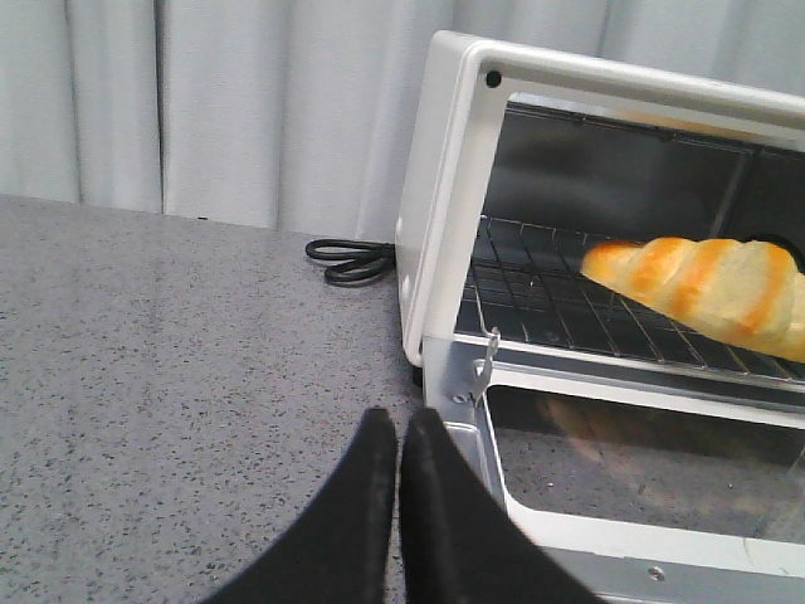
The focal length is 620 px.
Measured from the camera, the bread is 13 inches away.
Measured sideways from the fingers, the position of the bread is 7 inches to the right.
